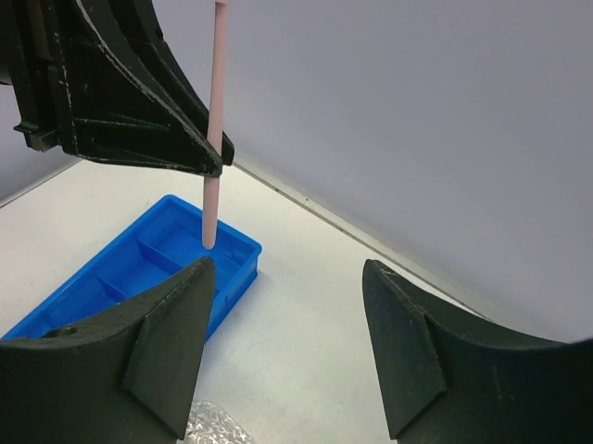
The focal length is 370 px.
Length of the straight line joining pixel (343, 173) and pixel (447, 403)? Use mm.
Roughly 634 mm.
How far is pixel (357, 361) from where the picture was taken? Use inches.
Roughly 22.4 in.
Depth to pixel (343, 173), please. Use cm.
Roughly 68.8 cm.
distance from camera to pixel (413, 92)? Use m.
Roughly 0.505 m.
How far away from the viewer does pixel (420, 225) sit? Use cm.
Roughly 65.6 cm.
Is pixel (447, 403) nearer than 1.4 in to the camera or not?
No.
